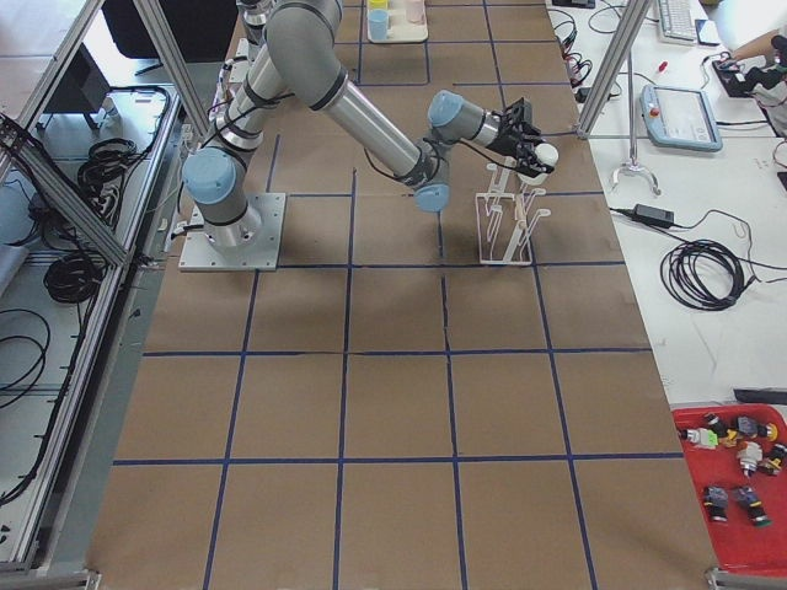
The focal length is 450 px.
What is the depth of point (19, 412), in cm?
165.0
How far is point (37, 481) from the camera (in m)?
1.544
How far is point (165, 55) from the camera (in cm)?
116.4
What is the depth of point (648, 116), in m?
1.507
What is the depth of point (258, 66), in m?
0.926
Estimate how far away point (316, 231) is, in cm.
123.9
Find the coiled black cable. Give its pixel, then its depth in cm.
(702, 274), 123.9 cm
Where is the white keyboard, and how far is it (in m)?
(678, 26), 1.765 m
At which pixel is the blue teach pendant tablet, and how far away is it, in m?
(681, 118), 1.523 m
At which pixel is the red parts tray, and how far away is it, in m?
(735, 452), 1.002 m
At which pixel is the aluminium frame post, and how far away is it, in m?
(628, 26), 1.105 m
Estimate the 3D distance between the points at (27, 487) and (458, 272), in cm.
161.1
